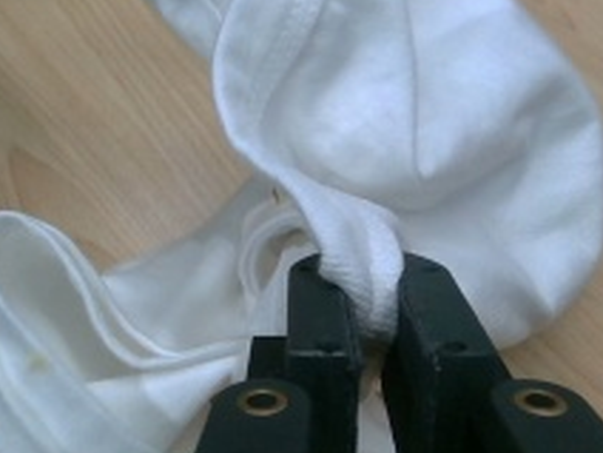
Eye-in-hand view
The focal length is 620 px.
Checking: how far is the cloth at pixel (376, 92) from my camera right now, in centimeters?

11.6

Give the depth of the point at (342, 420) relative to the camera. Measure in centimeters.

7.5

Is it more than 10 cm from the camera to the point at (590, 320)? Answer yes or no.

Yes.

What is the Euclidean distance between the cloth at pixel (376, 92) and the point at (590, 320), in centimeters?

16.1

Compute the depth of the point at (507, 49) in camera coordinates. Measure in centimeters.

14.5

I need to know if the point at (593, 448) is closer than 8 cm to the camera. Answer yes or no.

Yes.

